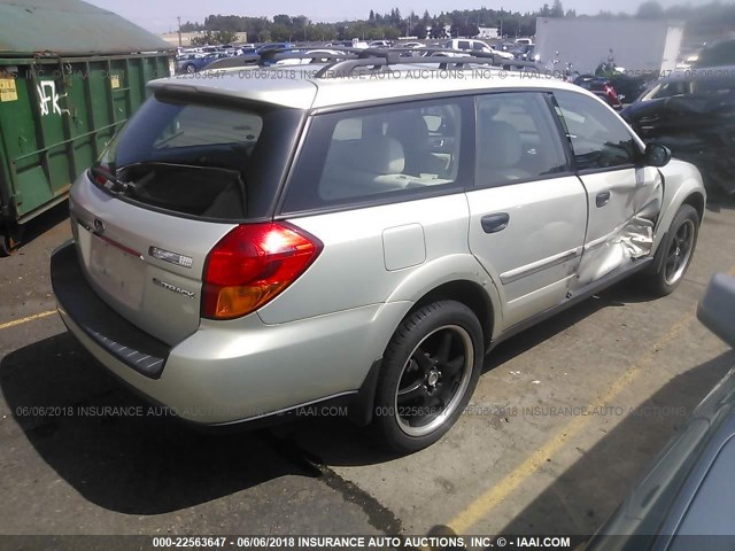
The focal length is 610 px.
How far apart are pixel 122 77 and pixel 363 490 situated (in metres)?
7.32

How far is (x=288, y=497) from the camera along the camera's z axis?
270 centimetres

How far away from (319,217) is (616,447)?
1.95 m

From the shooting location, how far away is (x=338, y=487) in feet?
9.09

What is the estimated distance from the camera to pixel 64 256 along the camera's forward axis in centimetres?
331

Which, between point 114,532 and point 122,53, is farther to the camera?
point 122,53

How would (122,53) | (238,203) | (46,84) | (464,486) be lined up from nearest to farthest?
(238,203) < (464,486) < (46,84) < (122,53)

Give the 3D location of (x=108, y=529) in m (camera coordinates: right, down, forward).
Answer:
(-1.06, 1.04, 2.50)

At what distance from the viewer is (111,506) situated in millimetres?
2617

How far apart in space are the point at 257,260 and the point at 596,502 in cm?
185

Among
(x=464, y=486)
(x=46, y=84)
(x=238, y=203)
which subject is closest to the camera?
(x=238, y=203)

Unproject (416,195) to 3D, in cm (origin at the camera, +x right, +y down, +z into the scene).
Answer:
(22, -36, 273)

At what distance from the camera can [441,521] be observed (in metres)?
2.59

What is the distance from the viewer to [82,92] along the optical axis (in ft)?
23.2

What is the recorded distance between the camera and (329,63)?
3.21 meters

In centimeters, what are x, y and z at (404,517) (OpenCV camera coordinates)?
(16, 103, 261)

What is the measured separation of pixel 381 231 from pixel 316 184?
0.33 meters

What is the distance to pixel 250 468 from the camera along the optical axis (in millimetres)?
2879

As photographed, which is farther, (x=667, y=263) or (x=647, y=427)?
(x=667, y=263)

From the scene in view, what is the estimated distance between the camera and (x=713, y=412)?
1818mm

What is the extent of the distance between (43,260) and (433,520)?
15.3 feet

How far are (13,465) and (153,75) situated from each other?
7699 mm

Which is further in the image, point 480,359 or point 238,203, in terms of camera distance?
point 480,359
